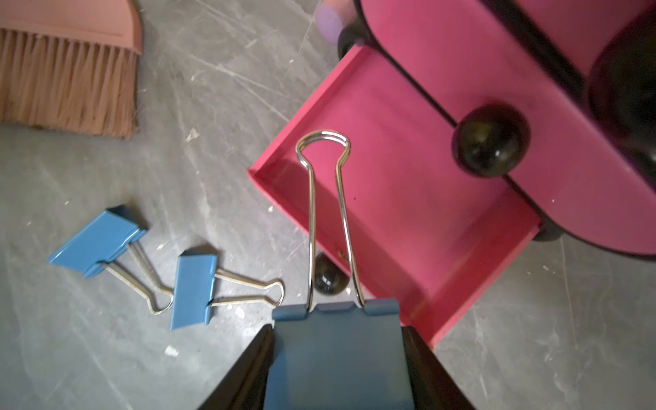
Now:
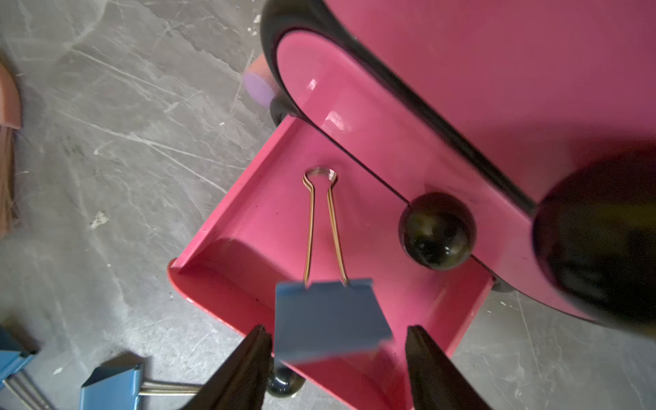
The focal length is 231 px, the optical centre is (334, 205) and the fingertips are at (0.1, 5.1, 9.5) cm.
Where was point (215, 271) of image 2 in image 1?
[277, 187]
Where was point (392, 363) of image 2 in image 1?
[422, 295]
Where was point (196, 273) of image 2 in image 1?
[265, 182]
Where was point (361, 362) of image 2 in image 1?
[393, 288]
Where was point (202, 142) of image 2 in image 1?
[273, 76]
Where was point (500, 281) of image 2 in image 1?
[547, 225]
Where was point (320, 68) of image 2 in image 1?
out of view
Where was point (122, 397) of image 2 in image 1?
[203, 274]
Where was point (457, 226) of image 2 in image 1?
[512, 131]
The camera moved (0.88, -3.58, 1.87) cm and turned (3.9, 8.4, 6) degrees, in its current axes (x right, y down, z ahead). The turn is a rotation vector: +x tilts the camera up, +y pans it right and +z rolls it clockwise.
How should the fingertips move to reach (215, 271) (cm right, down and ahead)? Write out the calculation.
Match in image 1: (277, 187)
Lens distortion: small, but non-square pixels can throw off triangulation
Depth ~ 15.3 cm
Right of the camera ~ -7.9 cm
Down from the camera ~ 4.0 cm
From the fingertips = (right, down, depth) - fingertips = (-7.9, 4.0, 15.3) - (0.1, 5.1, 9.5) = (-8.0, -1.1, 5.8) cm
Would the fingertips close on that exact spot? no
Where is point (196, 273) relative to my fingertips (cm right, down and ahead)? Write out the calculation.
Match in image 1: (265, 182)
Lens distortion: small, but non-square pixels can throw off triangulation
Depth ~ 13.7 cm
Right of the camera ~ -8.2 cm
Down from the camera ~ 3.8 cm
From the fingertips = (right, down, depth) - fingertips = (-8.2, 3.8, 13.7) - (0.1, 5.1, 9.5) = (-8.3, -1.3, 4.2) cm
Would the fingertips close on that exact spot? no
